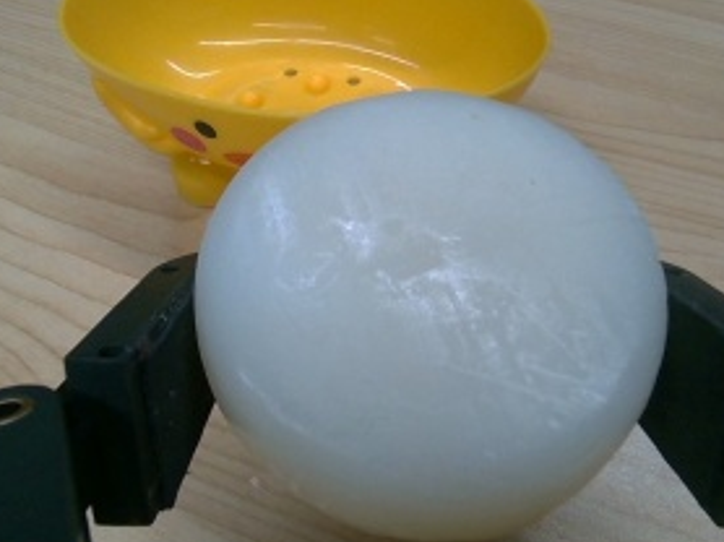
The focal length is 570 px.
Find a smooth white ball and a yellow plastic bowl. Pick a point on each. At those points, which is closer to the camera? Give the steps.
Smooth white ball: at (431, 287), depth ≈ 6.6 cm
Yellow plastic bowl: at (227, 42), depth ≈ 18.4 cm
Compare the depths: 6.6 < 18.4
Closer: smooth white ball
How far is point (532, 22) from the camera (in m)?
0.140
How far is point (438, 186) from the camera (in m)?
0.071
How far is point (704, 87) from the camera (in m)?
0.201
